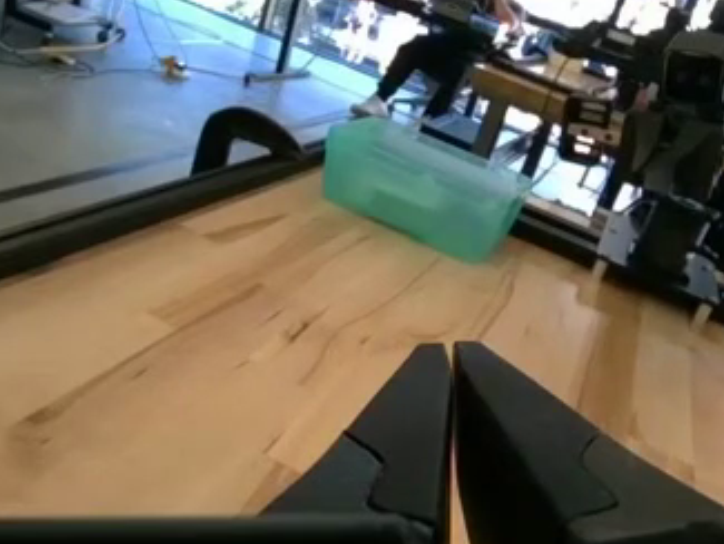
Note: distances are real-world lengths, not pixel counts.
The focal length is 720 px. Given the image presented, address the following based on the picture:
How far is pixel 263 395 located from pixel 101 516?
11.6 cm

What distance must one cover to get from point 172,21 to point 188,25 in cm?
9.9

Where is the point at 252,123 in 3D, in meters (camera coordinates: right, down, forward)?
(-0.106, -0.144, 0.701)

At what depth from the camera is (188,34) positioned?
15.085 ft

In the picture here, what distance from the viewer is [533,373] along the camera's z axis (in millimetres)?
500

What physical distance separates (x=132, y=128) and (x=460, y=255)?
2.93 m

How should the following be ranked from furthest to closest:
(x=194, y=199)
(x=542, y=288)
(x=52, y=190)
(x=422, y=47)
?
(x=422, y=47)
(x=52, y=190)
(x=542, y=288)
(x=194, y=199)

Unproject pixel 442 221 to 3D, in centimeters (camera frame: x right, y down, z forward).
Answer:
(7.3, -4.6, 65.2)

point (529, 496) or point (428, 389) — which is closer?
point (529, 496)

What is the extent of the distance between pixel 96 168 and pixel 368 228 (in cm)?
238.4

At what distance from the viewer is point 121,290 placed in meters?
0.44

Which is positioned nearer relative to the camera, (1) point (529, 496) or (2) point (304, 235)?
(1) point (529, 496)

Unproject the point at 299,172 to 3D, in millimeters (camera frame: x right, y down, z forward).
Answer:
(-63, -101, 731)

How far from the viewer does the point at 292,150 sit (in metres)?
0.71

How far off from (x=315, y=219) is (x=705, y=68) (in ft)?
1.09

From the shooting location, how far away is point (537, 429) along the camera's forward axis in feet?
0.25

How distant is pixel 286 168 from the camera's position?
0.70 metres

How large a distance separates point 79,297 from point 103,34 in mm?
4060

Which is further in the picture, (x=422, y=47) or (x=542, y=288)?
(x=422, y=47)

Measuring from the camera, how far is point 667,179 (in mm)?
529

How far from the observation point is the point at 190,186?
23.32 inches

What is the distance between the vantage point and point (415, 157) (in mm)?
731

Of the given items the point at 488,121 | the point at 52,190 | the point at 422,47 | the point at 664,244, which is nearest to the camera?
the point at 664,244
